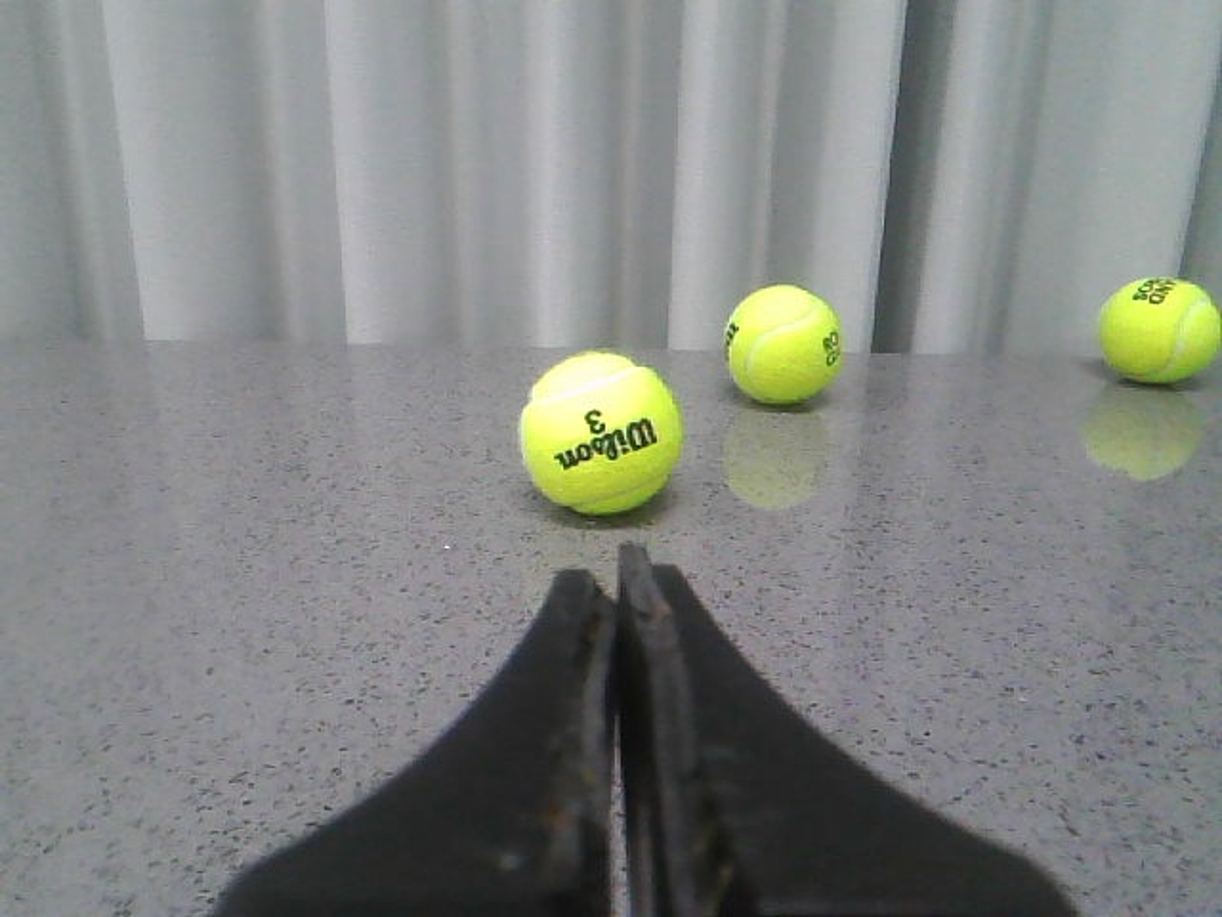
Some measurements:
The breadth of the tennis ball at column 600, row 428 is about 6.3 centimetres.
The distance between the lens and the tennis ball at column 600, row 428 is 36.4 centimetres.
